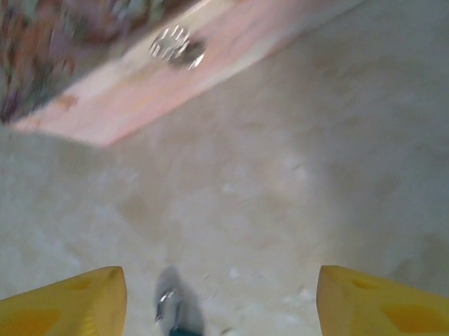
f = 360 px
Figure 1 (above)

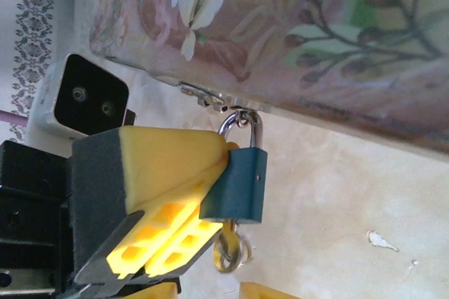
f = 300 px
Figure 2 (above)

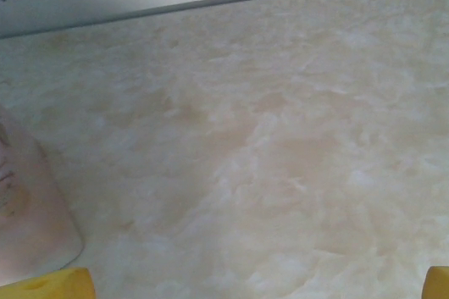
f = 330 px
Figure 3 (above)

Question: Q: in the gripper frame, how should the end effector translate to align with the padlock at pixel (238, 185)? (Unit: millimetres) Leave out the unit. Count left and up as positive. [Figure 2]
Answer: (-10, 29)

